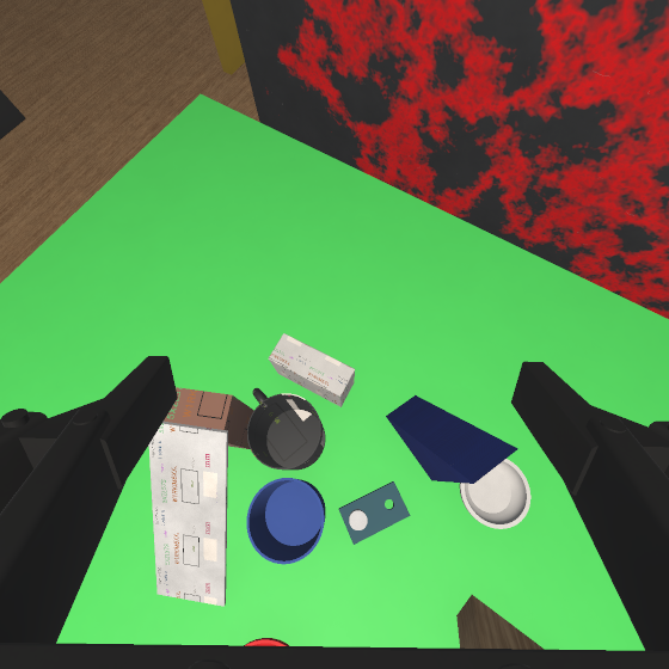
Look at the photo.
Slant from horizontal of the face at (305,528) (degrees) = 0
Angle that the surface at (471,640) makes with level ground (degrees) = 90
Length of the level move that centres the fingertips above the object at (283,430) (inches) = 2.8
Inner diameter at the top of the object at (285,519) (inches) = 3.1
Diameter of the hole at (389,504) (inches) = 0.5
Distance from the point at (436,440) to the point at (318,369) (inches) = 6.3
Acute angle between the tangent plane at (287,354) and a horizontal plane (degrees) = 0
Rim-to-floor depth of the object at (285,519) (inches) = 3.0
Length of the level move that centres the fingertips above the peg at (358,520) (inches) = 3.1
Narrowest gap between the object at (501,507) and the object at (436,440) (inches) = 0.3
